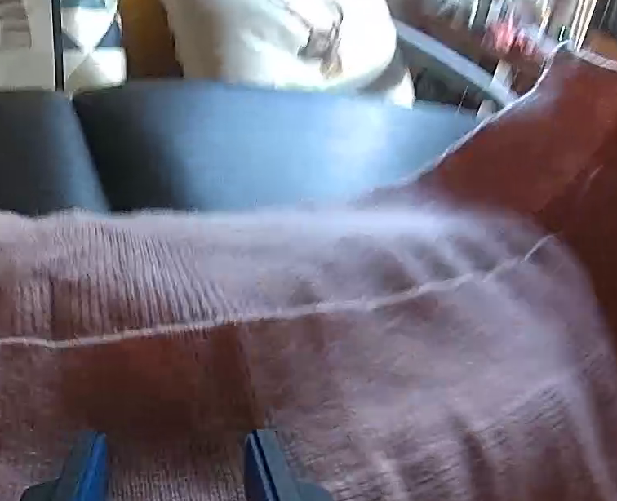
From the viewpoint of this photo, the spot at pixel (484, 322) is 19 centimeters away.
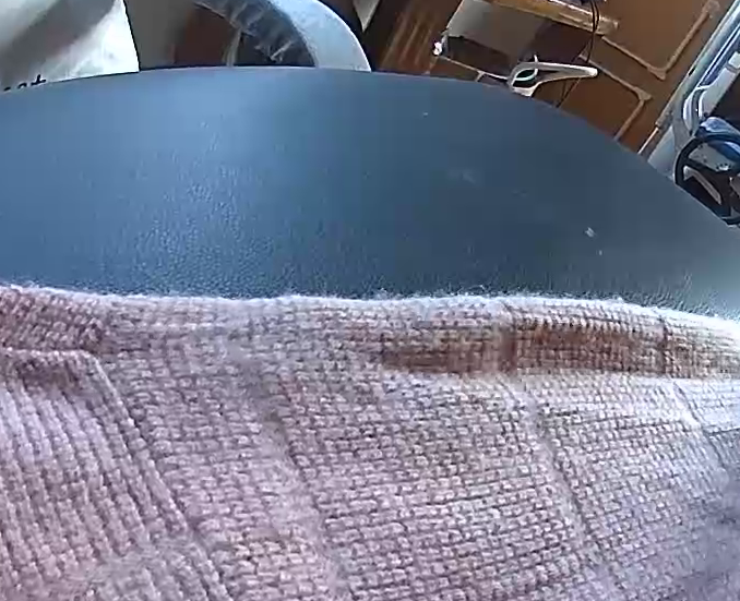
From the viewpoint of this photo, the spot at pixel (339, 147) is 27 centimeters away.
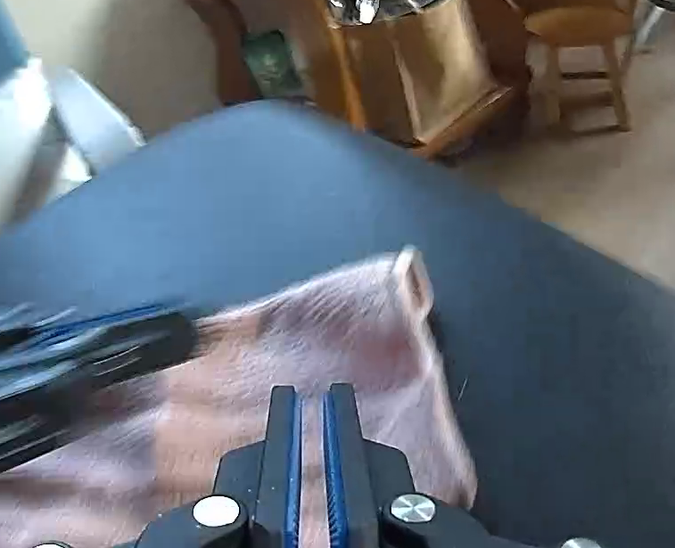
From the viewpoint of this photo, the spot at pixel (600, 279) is 18 centimeters away.
